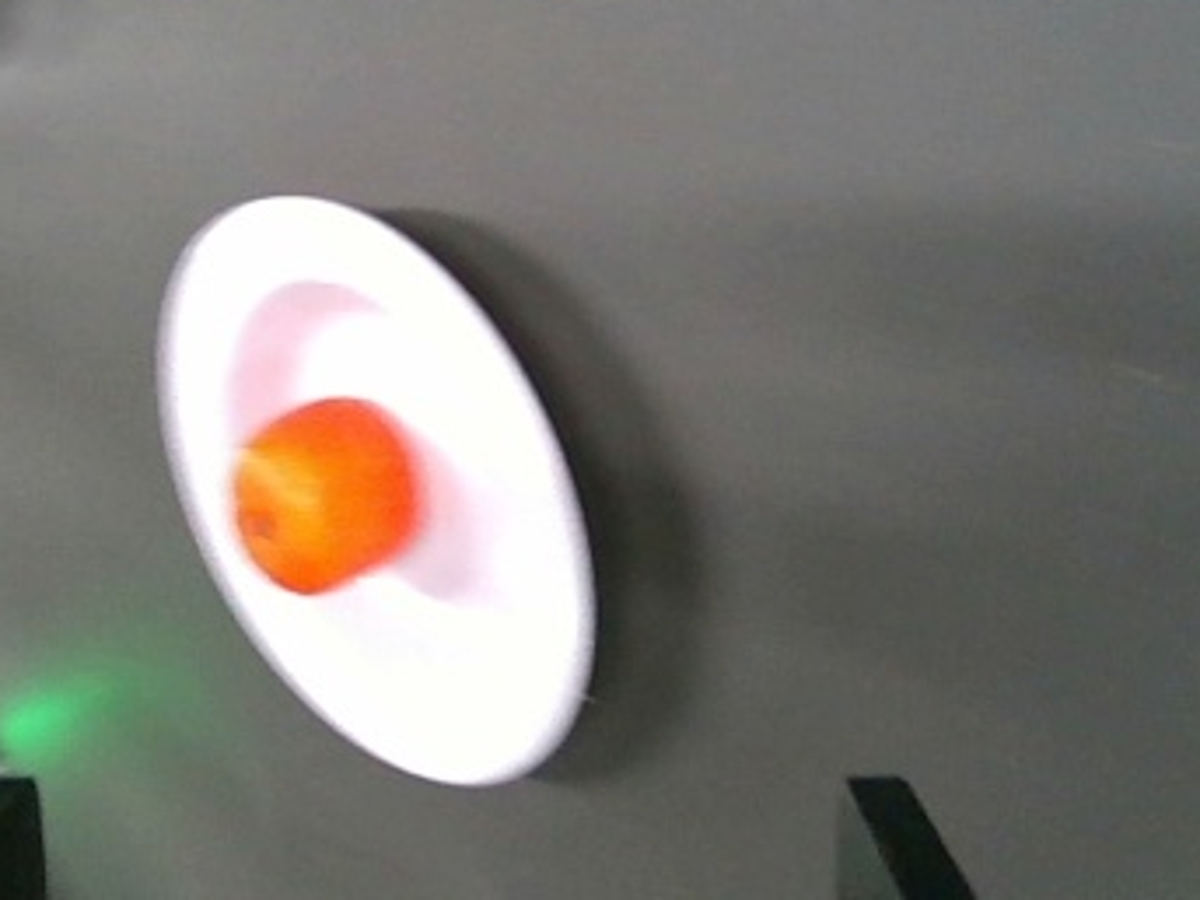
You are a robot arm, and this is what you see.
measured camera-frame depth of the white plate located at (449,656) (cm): 49
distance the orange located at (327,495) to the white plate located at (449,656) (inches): 3
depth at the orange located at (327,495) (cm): 47
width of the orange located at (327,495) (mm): 65
